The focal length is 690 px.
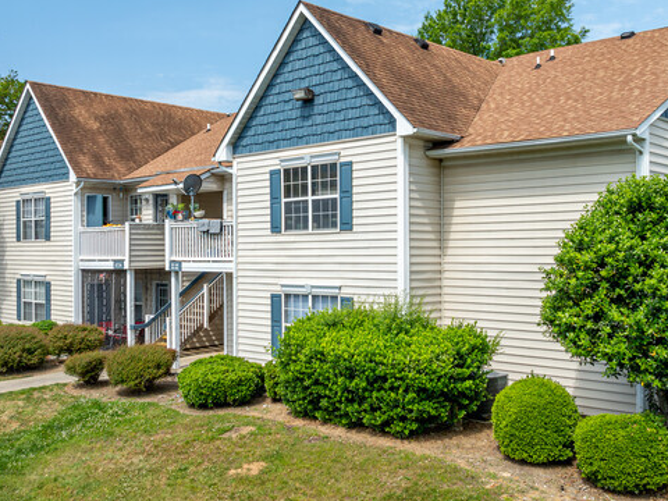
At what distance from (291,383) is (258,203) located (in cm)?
581

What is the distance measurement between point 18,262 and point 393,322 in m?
19.7

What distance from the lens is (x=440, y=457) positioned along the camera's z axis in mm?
10123

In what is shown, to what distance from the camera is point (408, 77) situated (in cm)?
1530

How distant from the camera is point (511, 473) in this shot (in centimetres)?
944

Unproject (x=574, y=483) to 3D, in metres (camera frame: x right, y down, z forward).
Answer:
(3.20, 3.11, 9.07)

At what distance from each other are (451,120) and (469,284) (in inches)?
139

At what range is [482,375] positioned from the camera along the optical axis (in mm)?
11530

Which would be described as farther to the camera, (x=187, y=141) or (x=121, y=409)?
(x=187, y=141)

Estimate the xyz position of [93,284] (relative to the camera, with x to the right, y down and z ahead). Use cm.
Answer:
(-816, 116, 2365)

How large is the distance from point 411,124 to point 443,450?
20.6 ft

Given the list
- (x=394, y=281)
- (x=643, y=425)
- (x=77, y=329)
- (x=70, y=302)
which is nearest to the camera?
(x=643, y=425)

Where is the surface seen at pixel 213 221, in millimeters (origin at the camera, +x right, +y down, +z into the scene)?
(-3180, -758, 18262)

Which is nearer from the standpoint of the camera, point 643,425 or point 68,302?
point 643,425

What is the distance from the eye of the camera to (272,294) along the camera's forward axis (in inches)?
653

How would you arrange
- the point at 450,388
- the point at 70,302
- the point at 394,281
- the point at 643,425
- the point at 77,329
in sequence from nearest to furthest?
the point at 643,425
the point at 450,388
the point at 394,281
the point at 77,329
the point at 70,302

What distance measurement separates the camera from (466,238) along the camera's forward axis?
46.2 ft

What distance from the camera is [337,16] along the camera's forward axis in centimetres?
1595

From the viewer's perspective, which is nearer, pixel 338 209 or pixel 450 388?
pixel 450 388

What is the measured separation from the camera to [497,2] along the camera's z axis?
34890mm

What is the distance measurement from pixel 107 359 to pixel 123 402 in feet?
5.83

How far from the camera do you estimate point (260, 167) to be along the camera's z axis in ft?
55.2

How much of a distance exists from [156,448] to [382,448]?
12.6 ft
